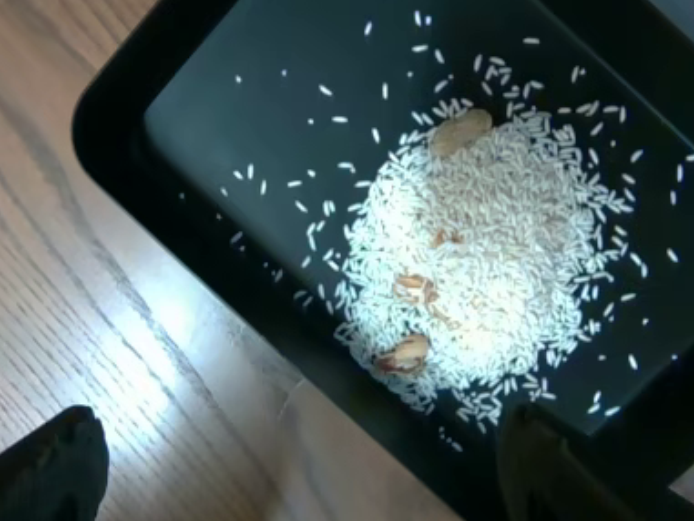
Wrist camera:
If you want to line up with the black tray seen at x=175, y=122, is it a left or a right move?
=> Going by the photo, left.
Let me know the depth of the black tray seen at x=175, y=122. (Unit: cm)
=> Roughly 26.8 centimeters.
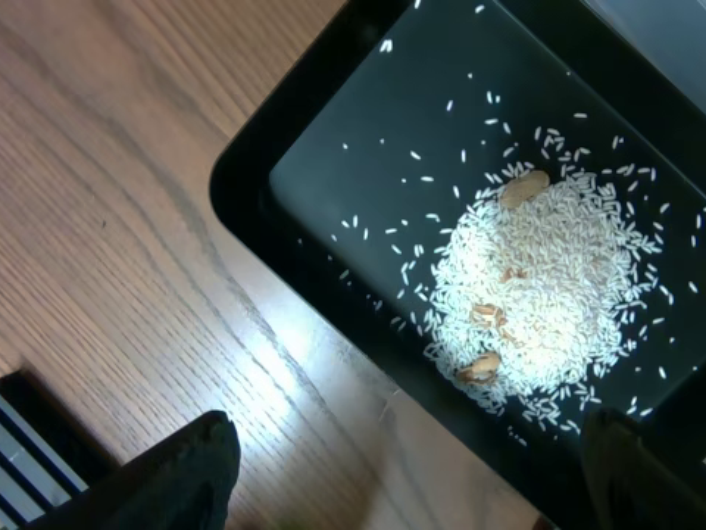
If you want to line up with the black tray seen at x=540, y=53, is it a left or a right move?
=> Going by the photo, right.
Let me know the depth of the black tray. (Unit: cm)
=> Roughly 24.9 centimeters.
